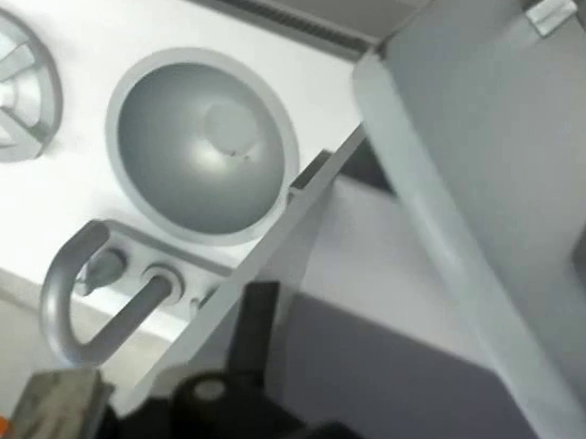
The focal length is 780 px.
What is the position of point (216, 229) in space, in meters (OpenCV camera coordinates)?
(-0.065, 0.009, 0.691)

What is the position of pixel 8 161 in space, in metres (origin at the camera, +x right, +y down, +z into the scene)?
(-0.256, -0.052, 0.736)

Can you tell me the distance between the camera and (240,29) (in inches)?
24.34

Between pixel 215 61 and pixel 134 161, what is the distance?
0.118m

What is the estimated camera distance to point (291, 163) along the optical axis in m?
0.646

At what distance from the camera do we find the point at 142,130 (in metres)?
0.677

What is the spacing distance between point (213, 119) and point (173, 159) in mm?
52

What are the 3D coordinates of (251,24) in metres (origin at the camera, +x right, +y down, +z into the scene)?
(-0.031, -0.152, 0.617)

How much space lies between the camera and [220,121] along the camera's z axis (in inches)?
26.24

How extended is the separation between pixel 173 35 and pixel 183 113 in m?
0.067

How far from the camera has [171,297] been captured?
0.723m

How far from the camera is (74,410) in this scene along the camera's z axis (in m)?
0.104

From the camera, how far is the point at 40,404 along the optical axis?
4.20 inches

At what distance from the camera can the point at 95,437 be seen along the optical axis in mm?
102

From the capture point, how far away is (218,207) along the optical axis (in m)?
0.690
